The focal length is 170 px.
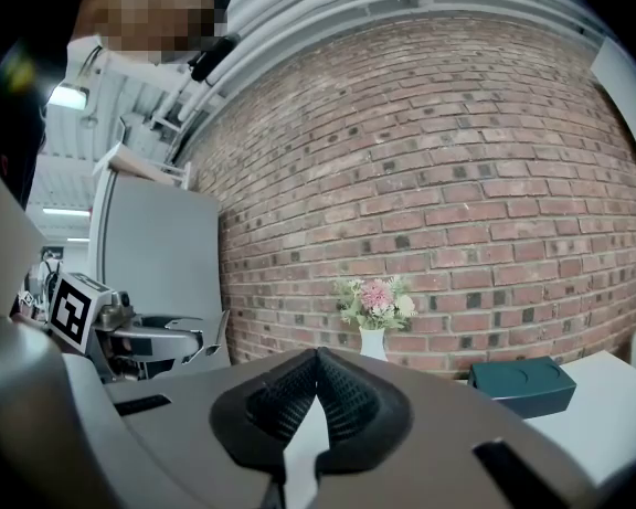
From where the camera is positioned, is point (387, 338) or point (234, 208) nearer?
point (387, 338)

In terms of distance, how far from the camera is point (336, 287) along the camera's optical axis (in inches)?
21.22

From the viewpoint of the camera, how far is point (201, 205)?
28.57 inches

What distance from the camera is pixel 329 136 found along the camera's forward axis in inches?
23.09

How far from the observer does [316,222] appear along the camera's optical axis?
591 mm

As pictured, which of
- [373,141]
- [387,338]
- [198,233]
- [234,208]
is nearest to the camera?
[387,338]

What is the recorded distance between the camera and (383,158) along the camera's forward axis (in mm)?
486

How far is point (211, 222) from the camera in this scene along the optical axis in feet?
2.525

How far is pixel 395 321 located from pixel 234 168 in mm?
1089

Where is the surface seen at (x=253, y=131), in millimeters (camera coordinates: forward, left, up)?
(828, 376, 725)

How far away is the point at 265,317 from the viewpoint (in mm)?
696

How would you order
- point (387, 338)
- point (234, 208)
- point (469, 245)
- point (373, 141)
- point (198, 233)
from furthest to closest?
point (234, 208) > point (198, 233) > point (373, 141) > point (387, 338) > point (469, 245)

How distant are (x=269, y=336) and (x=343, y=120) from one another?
3.136 feet

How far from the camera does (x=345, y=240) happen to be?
536mm

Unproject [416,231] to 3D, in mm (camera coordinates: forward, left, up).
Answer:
(435, -282, 69)

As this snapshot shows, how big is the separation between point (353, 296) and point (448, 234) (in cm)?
31.6

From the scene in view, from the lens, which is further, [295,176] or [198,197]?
[198,197]

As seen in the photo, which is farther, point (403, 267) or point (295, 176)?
point (295, 176)

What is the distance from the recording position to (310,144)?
2.049ft

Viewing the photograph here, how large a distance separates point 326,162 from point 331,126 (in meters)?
0.174

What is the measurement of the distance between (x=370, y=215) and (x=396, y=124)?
1.146 ft

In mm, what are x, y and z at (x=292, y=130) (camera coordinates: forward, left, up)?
(680, 120, 580)

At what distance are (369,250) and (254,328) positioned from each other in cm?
63.9
